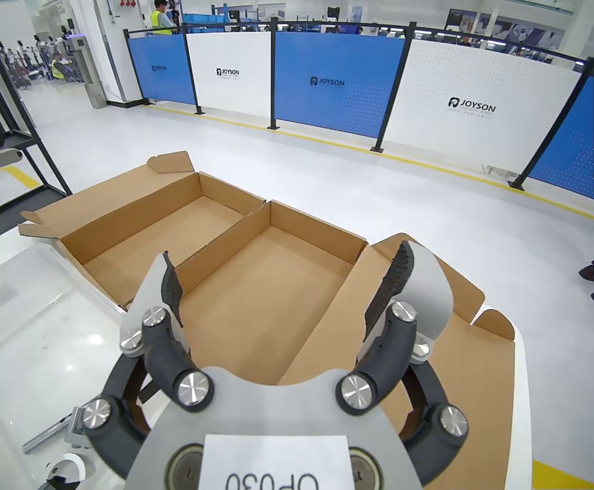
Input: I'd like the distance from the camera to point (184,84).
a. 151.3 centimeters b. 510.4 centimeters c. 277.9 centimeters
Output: c
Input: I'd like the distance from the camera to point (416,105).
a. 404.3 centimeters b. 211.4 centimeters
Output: b
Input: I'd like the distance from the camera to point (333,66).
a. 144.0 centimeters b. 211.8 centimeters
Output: b
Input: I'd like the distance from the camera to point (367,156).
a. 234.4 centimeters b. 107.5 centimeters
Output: a
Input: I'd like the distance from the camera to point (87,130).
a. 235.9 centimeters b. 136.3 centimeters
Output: a
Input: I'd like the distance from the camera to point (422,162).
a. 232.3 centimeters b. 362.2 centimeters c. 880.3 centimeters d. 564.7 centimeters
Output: a
